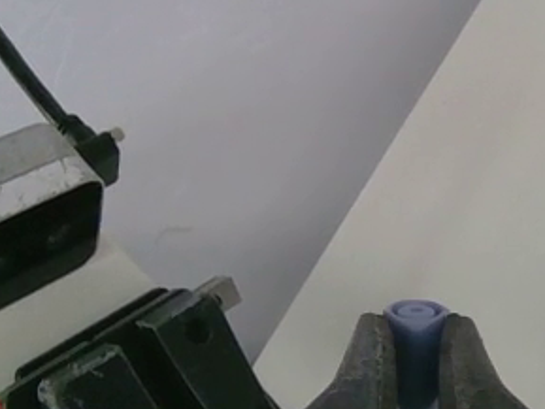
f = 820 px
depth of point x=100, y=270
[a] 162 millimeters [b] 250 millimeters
[b] 250 millimeters
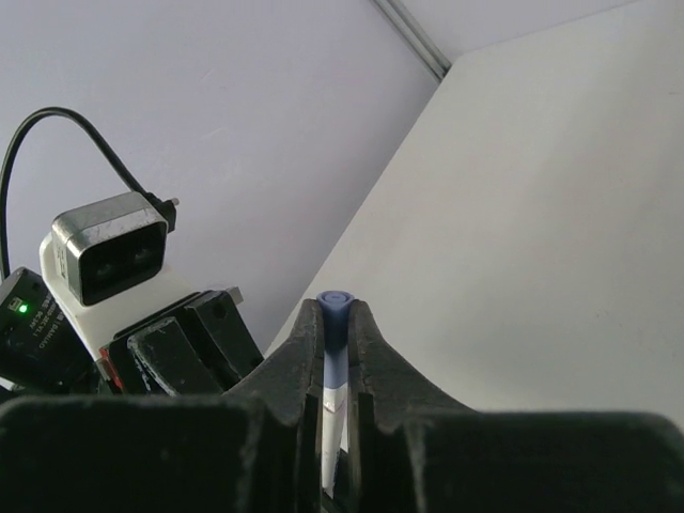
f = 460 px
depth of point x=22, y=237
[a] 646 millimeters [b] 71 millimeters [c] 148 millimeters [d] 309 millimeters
[a] 646 millimeters
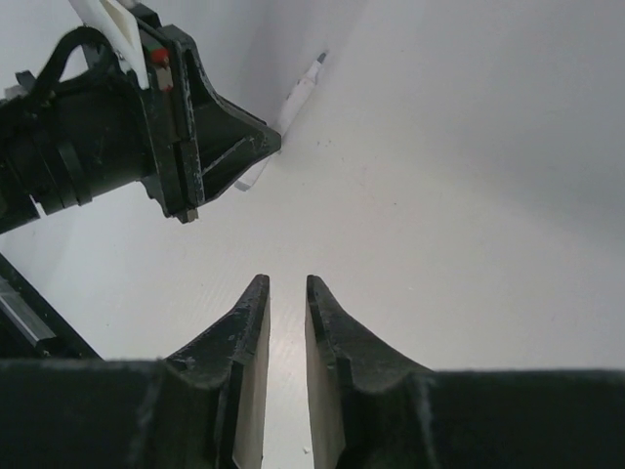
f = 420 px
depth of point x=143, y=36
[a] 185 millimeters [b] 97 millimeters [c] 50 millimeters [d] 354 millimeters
[a] 185 millimeters
